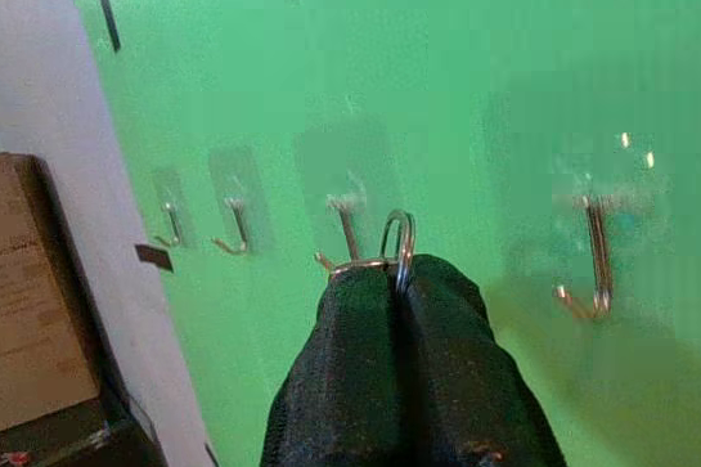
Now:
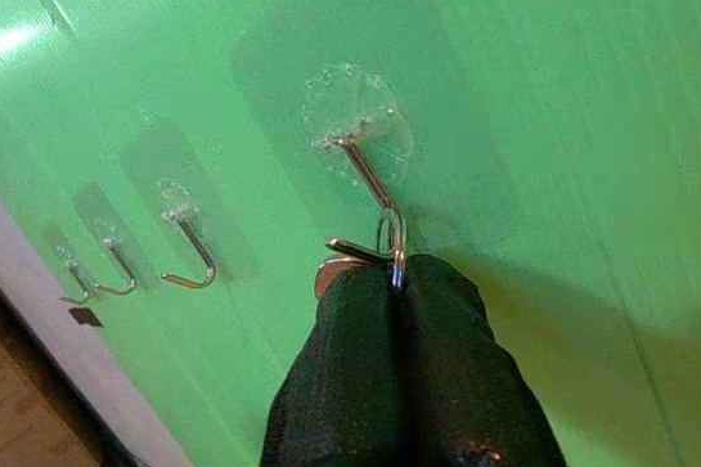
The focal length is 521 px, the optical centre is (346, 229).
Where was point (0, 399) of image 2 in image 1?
[29, 304]
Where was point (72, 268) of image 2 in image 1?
[172, 212]
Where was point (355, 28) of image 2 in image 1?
[647, 110]
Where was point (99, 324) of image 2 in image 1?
[170, 269]
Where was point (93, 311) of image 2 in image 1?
[169, 256]
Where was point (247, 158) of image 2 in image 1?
[454, 180]
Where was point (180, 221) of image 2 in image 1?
[341, 210]
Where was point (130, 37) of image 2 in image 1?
[376, 41]
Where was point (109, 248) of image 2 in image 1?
[232, 208]
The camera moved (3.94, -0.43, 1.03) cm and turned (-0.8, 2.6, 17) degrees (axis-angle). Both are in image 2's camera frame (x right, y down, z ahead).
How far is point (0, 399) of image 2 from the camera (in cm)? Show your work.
Same point in image 1: (29, 304)
Lens distortion: small
With the camera's turn undone = (29, 304) rotated by (0.8, -2.6, -17) degrees = (33, 394)
Parallax in x = 33 - 0 = 33 px
Pixels from centre = 33 - 346 = -313 px
Depth = (focal length * move right - pixels from centre * move ahead) / parallax = (521 * 3.94 - (-313) * 1.03) / 33 = (2052.74 - (-322.39)) / 33 = 2375.13 / 33 = 72.0 cm
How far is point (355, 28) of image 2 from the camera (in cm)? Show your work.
Same point in image 1: (647, 110)
Lens distortion: small
With the camera's turn undone = (647, 110) rotated by (0.8, -2.6, -17) degrees = (570, 27)
Parallax in x = 570 - 355 = 215 px
Pixels from centre = 570 - 346 = 224 px
Depth = (focal length * move right - pixels from centre * move ahead) / parallax = (521 * 3.94 - 224 * 1.03) / 215 = (2052.74 - 230.72) / 215 = 1822.02 / 215 = 8.5 cm
